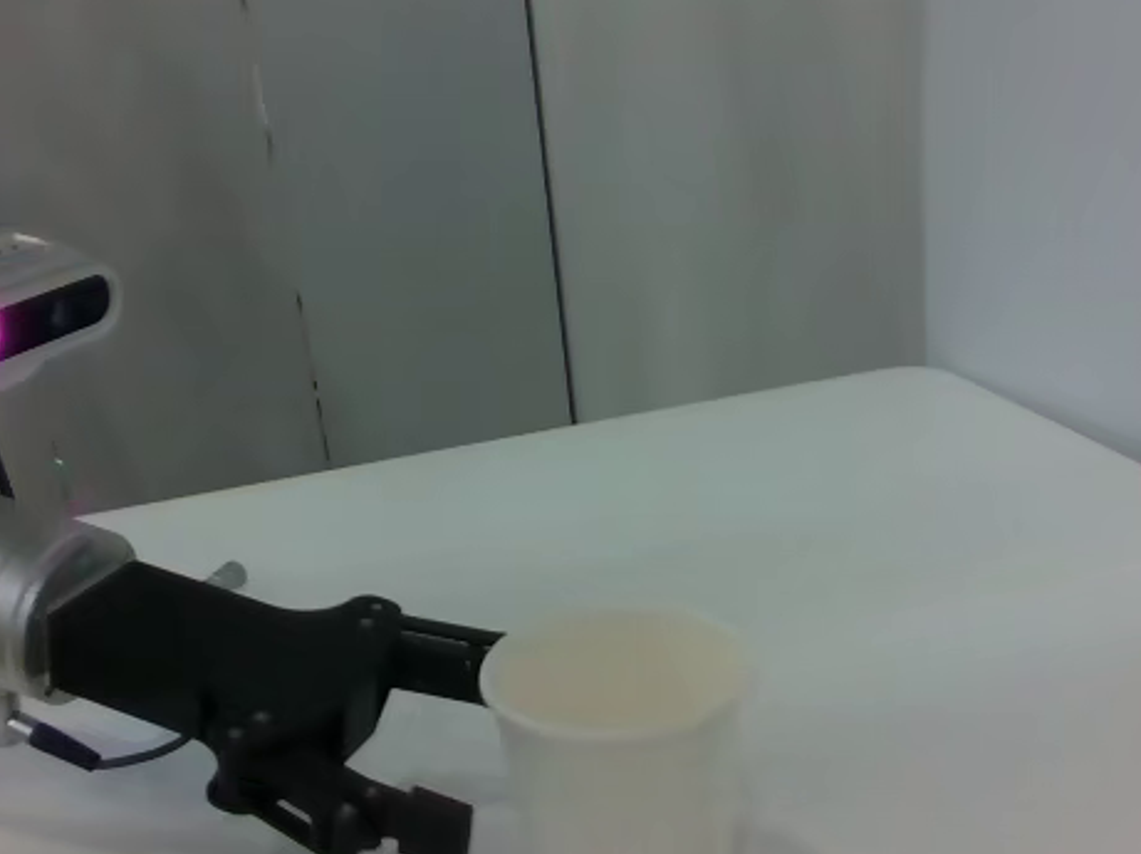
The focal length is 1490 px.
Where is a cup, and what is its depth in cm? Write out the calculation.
Pixel: (615, 704)
Edge pixels: (513, 792), (738, 792)
Apparent size = 738 - 513 = 225 px
Actual size ~ 6.2 cm
Depth = focal length * actual size / apparent size = 1490 * 6.2 / 225 = 41.1 cm
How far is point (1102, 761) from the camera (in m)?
0.499
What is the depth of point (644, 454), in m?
0.797
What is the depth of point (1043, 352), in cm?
79.9
